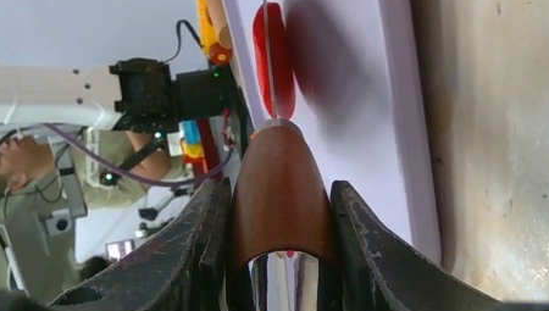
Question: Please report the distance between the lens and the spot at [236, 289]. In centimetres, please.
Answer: 10.7 centimetres

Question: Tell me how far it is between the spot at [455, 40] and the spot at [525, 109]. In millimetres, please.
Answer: 34 millimetres

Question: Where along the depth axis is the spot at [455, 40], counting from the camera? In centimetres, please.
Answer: 15.1 centimetres

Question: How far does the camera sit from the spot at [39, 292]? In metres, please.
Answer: 0.992 metres

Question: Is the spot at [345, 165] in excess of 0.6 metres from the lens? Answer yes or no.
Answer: no

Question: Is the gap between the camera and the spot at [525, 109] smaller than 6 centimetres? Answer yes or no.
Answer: no

